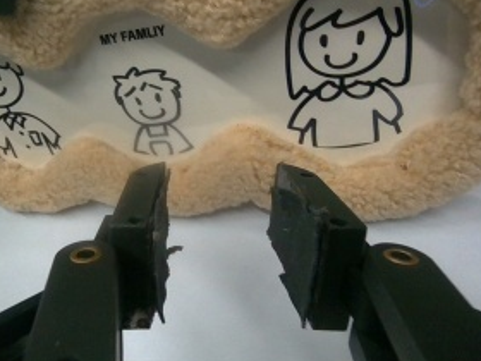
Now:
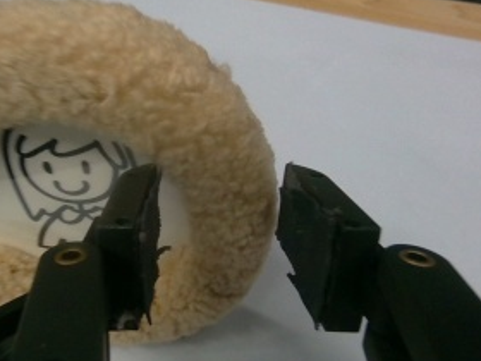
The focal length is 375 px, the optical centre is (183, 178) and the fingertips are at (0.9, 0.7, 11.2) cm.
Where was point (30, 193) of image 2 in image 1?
[298, 69]
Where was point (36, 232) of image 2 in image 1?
[291, 112]
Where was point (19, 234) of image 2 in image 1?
[272, 115]
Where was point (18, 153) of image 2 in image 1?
[300, 28]
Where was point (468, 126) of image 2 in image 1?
out of view
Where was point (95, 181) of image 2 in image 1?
[365, 51]
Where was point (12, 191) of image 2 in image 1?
[283, 68]
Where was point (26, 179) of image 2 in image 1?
[300, 55]
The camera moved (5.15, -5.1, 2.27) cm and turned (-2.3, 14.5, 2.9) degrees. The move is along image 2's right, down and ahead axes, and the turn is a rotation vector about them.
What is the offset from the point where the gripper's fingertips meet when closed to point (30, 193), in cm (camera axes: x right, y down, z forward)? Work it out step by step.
Same point in image 1: (298, 69)
Lens distortion: small
With the camera's turn undone = (298, 69) rotated by (2.3, -14.5, -2.9) degrees = (195, 54)
Parallax in x = 195 − 30 = 165 px
Pixels from centre = 195 − 183 = 12 px
Depth = (focal length × move right − pixels from centre × move ahead) ÷ parallax = (375 × 5.15 − 12 × 2.27) ÷ 165 = (1931.25 − 27.24) ÷ 165 = 1904.01 ÷ 165 = 11.5 cm
Right of the camera = (x − centre x) × depth ÷ focal length = (30 − 183) × 11.5 ÷ 375 = -4.7 cm
Down from the camera = (y − centre y) × depth ÷ focal length = (193 − 178) × 11.5 ÷ 375 = 0.5 cm
From the fingertips = (right, down, depth) − fingertips = (-4.7, 0.5, 11.5) − (0.9, 0.7, 11.2) = (-5.6, -0.2, 0.3) cm
If I closed now, would that point be between the fingertips? no
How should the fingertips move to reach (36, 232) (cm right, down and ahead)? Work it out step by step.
Same point in image 1: (291, 112)
Lens distortion: small
With the camera's turn undone = (291, 112) rotated by (2.3, -14.5, -2.9) degrees = (190, 96)
Parallax in x = 190 − 36 = 154 px
Pixels from centre = 190 − 183 = 7 px
Depth = (focal length × move right − pixels from centre × move ahead) ÷ parallax = (375 × 5.15 − 7 × 2.27) ÷ 154 = (1931.25 − 15.89) ÷ 154 = 1915.36 ÷ 154 = 12.4 cm
Right of the camera = (x − centre x) × depth ÷ focal length = (36 − 183) × 12.4 ÷ 375 = -4.9 cm
Down from the camera = (y − centre y) × depth ÷ focal length = (232 − 178) × 12.4 ÷ 375 = 1.8 cm
From the fingertips = (right, down, depth) − fingertips = (-4.9, 1.8, 12.4) − (0.9, 0.7, 11.2) = (-5.8, 1.1, 1.2) cm
If I closed now, would that point be between the fingertips? no
